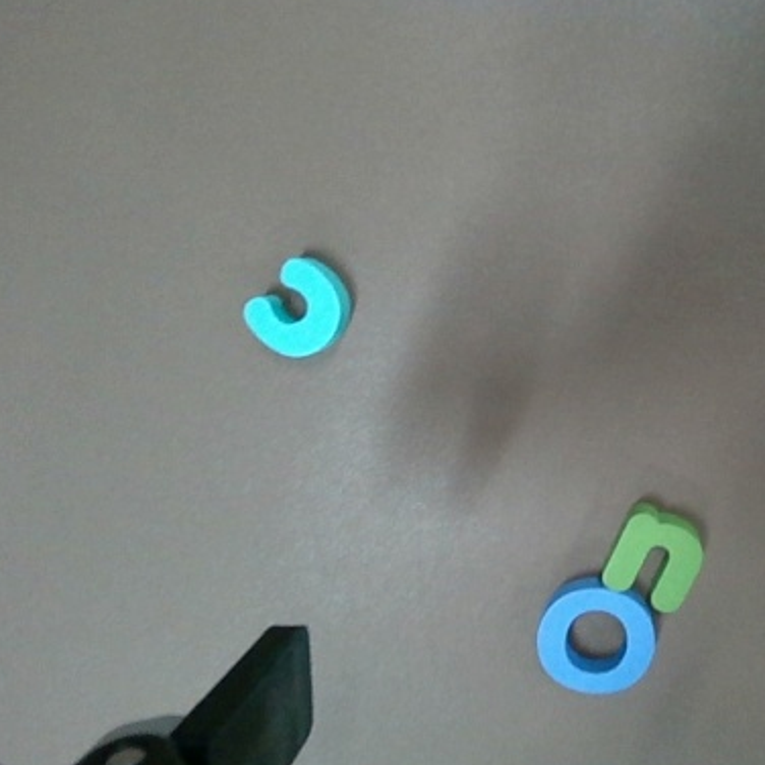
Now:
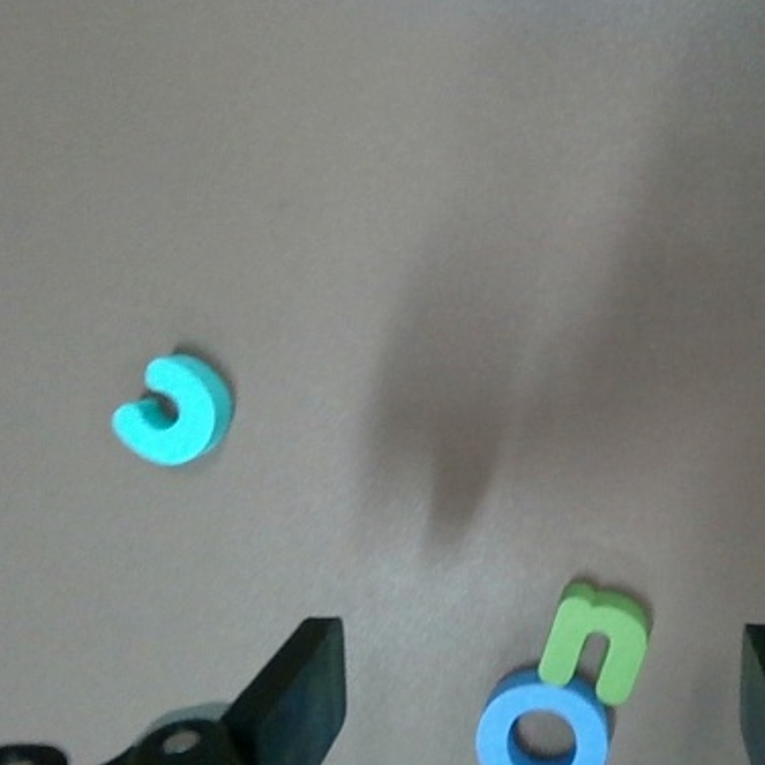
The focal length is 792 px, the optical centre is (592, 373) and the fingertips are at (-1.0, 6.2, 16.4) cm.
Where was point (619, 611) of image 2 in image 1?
[682, 530]
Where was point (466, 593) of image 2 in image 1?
[542, 502]
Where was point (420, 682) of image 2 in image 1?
[489, 579]
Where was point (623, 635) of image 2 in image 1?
[682, 552]
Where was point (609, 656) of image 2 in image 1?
[666, 569]
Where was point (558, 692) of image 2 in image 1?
[616, 597]
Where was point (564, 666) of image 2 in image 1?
[626, 574]
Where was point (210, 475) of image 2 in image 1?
[323, 371]
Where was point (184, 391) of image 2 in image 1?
[313, 291]
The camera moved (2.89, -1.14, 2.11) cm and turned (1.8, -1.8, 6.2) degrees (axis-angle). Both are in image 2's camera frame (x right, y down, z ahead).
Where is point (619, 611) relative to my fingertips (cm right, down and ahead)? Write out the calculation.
In image 1: (682, 530)
Lens distortion: small
With the camera's turn undone = (682, 530) rotated by (-1.8, 1.8, -6.2) degrees = (726, 545)
Shift in x = 726 - 619 = 107 px
Pixels from centre = 726 - 592 = 134 px
Depth = (focal length * move right - pixels from centre * move ahead) / shift = (792 * 2.89 - 134 * 2.11) / 107 = (2288.88 - 282.74) / 107 = 2006.14 / 107 = 18.7 cm
Right of the camera = (x - centre x) * depth / focal length = (619 - 592) * 18.7 / 792 = 0.6 cm
Down from the camera = (y - centre y) * depth / focal length = (611 - 373) * 18.7 / 792 = 5.6 cm
Offset = (right, down, depth) - fingertips = (0.6, 5.6, 18.7) - (-1.0, 6.2, 16.4) = (1.6, -0.6, 2.3) cm
Is that point where the fingertips would close? no
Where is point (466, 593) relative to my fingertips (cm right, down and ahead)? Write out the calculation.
In image 1: (542, 502)
Lens distortion: small
With the camera's turn undone = (542, 502) rotated by (-1.8, 1.8, -6.2) degrees = (582, 531)
Shift in x = 582 - 466 = 116 px
Pixels from centre = 582 - 592 = -10 px
Depth = (focal length * move right - pixels from centre * move ahead) / shift = (792 * 2.89 - (-10) * 2.11) / 116 = (2288.88 - (-21.1)) / 116 = 2309.98 / 116 = 19.9 cm
Right of the camera = (x - centre x) * depth / focal length = (466 - 592) * 19.9 / 792 = -3.2 cm
Down from the camera = (y - centre y) * depth / focal length = (593 - 373) * 19.9 / 792 = 5.5 cm
Offset = (right, down, depth) - fingertips = (-3.2, 5.5, 19.9) - (-1.0, 6.2, 16.4) = (-2.2, -0.7, 3.5) cm
Is that point where the fingertips would close? no
